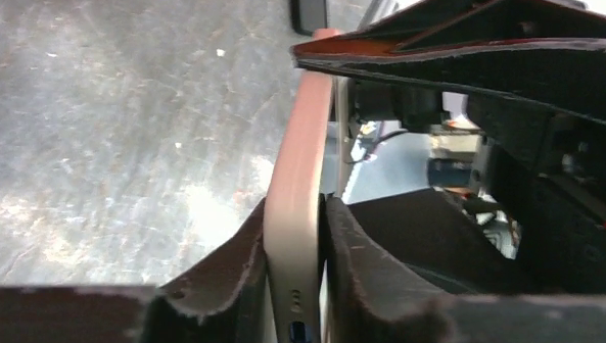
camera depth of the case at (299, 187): 10.3 cm
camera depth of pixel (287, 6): 49.2 cm
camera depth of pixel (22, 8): 24.5 cm
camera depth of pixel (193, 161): 36.9 cm
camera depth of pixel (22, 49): 24.6 cm
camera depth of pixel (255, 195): 44.7 cm
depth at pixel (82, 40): 27.7 cm
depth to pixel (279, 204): 9.8 cm
